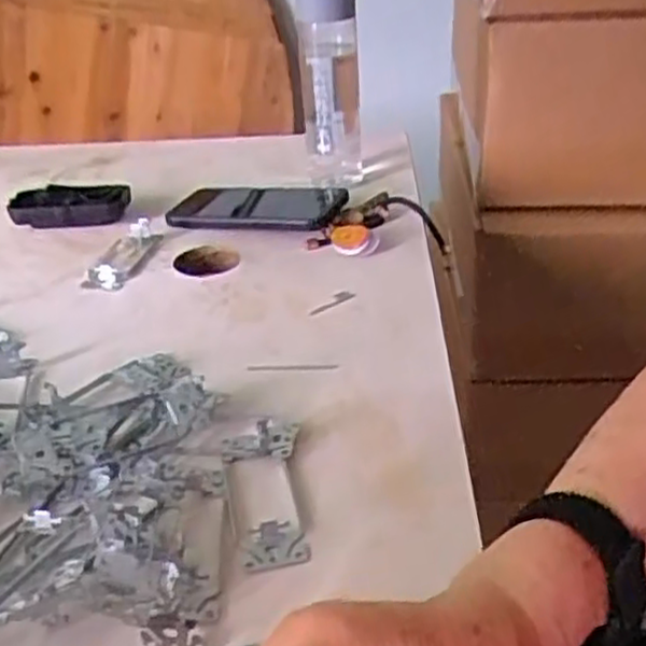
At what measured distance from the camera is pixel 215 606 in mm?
367

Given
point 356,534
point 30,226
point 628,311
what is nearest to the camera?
point 356,534

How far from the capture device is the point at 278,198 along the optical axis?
73.4 centimetres

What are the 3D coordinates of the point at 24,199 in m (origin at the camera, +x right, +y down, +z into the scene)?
(-0.278, -0.115, 0.749)

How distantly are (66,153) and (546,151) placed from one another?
526 mm

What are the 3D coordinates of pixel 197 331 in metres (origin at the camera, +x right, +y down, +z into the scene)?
(-0.089, 0.006, 0.569)

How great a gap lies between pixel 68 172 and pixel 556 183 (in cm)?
52.4

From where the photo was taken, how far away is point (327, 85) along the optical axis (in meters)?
0.683

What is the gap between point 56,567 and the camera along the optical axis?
36.9 cm

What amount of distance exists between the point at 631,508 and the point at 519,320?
61.4 centimetres

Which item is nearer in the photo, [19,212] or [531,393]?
[19,212]

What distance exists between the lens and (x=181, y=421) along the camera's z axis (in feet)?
1.499

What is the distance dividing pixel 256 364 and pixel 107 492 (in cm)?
14.1

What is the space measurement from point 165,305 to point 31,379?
0.363 ft

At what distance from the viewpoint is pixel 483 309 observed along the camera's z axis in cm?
92.5

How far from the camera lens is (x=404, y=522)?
16.26 inches

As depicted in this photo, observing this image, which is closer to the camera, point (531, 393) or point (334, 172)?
point (334, 172)

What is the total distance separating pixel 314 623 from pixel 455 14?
91.0cm

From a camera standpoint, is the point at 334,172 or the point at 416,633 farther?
the point at 334,172

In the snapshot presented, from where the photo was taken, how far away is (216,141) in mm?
867

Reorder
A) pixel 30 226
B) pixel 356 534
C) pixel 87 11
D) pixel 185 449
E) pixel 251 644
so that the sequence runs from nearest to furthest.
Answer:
pixel 251 644 → pixel 356 534 → pixel 185 449 → pixel 30 226 → pixel 87 11

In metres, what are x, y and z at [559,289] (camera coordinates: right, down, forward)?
(0.273, -0.039, 0.916)

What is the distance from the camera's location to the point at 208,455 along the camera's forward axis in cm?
45.7
